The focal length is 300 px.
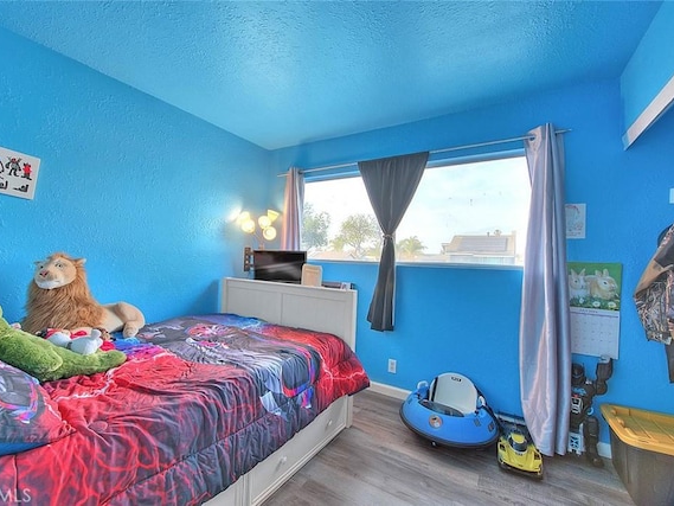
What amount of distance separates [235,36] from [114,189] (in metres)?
1.33

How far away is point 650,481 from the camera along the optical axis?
1510 millimetres

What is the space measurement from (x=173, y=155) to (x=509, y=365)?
302 cm

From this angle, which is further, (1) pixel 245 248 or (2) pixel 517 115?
(1) pixel 245 248

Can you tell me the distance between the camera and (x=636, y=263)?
6.21 ft

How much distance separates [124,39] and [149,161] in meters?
0.82

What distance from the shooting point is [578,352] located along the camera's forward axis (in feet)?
6.57

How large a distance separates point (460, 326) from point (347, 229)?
1302mm

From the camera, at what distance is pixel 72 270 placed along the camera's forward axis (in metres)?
1.65

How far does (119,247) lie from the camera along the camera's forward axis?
2104mm

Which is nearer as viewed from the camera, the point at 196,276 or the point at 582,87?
the point at 582,87

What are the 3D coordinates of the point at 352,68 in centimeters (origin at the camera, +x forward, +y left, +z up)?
(188, -9, 115)

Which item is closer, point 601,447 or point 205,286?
point 601,447

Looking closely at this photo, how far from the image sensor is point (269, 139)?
10.0 ft

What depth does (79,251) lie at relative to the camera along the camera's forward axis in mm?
1900

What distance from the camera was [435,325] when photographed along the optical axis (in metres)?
2.46

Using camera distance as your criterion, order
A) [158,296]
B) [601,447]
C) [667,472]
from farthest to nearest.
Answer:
1. [158,296]
2. [601,447]
3. [667,472]

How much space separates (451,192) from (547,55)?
101 centimetres

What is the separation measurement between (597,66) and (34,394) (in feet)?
9.93

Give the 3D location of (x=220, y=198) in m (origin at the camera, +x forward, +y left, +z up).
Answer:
(2.81, 1.11, 0.52)

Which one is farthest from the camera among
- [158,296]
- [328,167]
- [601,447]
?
[328,167]

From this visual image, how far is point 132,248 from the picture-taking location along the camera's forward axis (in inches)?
85.7

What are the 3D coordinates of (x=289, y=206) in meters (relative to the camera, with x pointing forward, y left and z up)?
(3.10, 0.50, 0.48)
